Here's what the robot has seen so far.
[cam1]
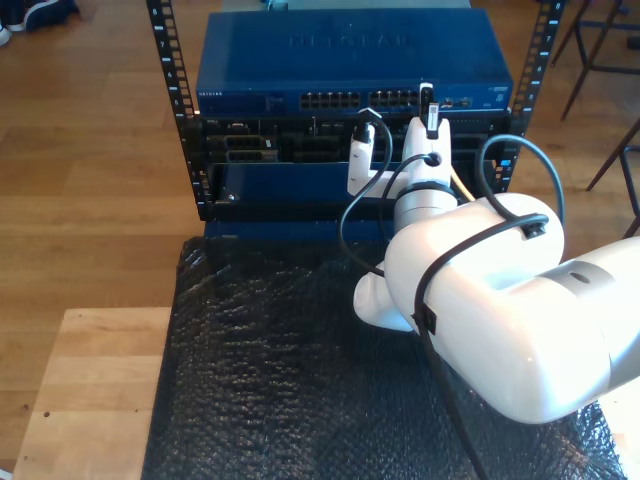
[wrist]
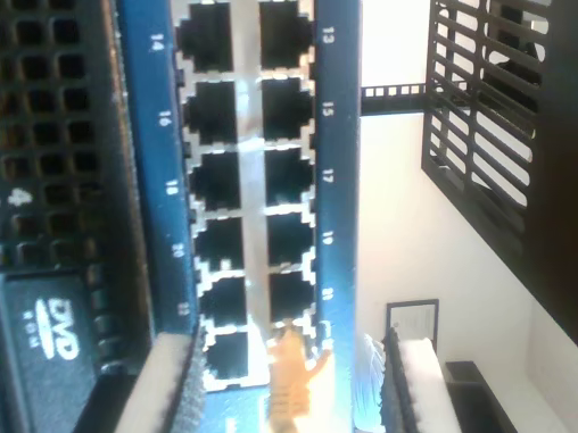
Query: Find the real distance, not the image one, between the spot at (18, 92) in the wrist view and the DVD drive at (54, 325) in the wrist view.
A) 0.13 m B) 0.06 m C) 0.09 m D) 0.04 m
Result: D) 0.04 m
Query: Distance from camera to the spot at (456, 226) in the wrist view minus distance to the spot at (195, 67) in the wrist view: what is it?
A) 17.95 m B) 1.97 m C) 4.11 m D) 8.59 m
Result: C) 4.11 m
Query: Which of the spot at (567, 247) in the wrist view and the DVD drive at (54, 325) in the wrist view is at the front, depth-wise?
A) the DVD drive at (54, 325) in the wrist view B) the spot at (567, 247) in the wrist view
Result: A) the DVD drive at (54, 325) in the wrist view
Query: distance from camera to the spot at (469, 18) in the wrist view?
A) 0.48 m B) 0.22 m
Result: A) 0.48 m
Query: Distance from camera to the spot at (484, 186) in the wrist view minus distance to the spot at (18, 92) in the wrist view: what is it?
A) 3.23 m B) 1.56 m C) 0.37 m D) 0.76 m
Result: C) 0.37 m
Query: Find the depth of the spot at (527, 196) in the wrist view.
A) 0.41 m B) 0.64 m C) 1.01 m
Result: A) 0.41 m
